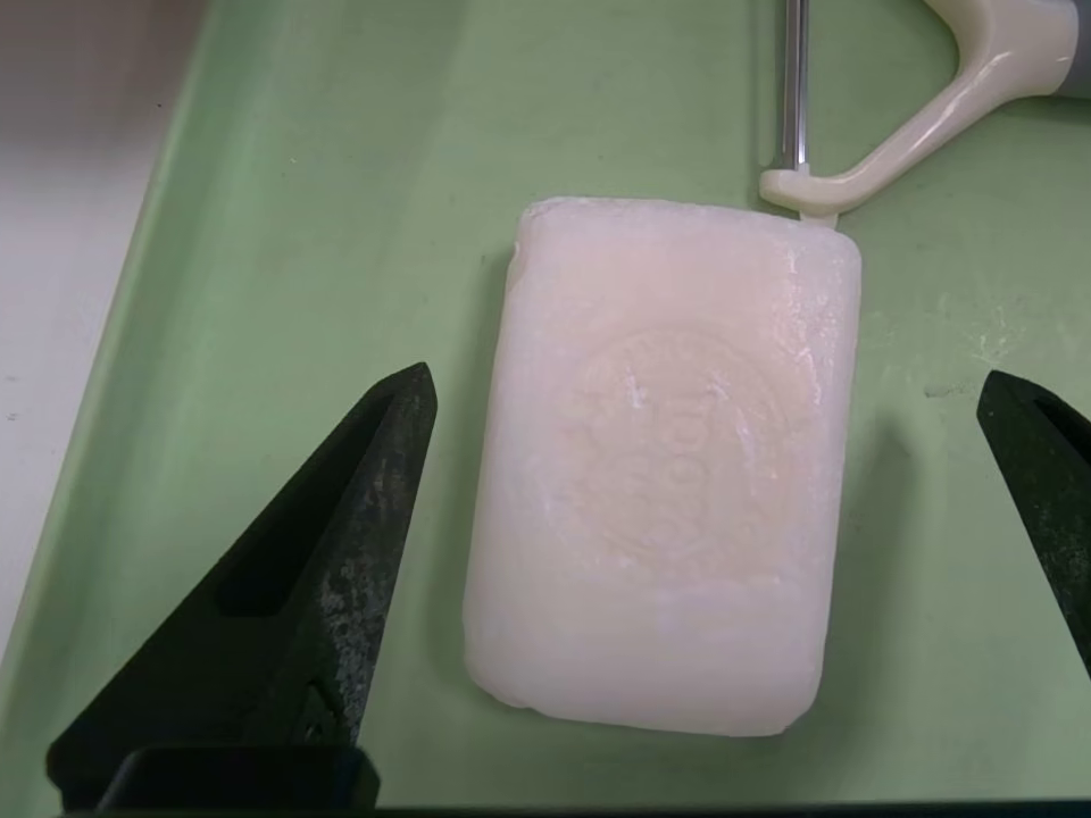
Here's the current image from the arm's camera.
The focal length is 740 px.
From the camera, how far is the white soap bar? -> 11.7 cm.
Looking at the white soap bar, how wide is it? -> 5.9 cm.
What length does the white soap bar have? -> 8.5 cm.
